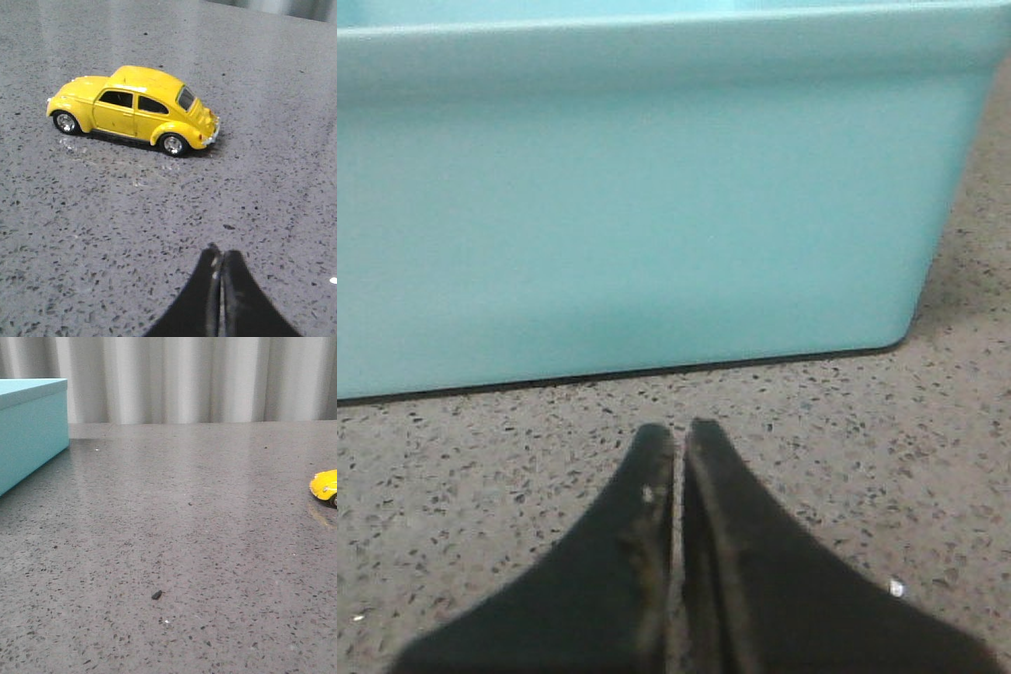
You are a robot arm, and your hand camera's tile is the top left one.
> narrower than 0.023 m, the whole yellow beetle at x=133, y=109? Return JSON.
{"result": false}
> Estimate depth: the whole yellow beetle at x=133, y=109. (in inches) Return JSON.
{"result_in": 8.9}
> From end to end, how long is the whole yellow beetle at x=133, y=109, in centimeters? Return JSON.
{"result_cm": 10.5}
